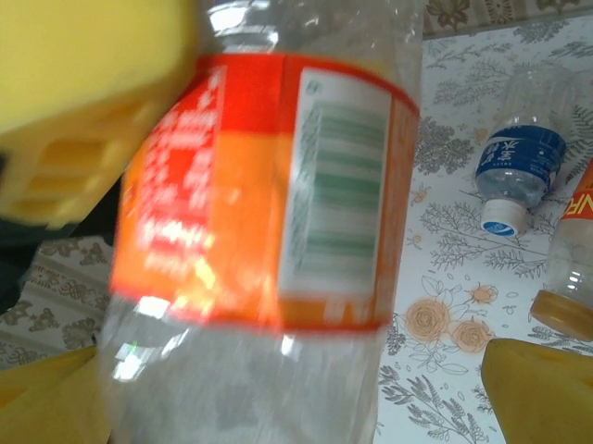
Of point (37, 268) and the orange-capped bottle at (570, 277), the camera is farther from point (37, 268).
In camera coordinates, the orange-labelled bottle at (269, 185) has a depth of 5.3 centimeters.
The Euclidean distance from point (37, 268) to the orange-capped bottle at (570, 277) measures 74.0 centimeters.
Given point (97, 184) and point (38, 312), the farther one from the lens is point (38, 312).
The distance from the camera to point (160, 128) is 5.9 centimeters.
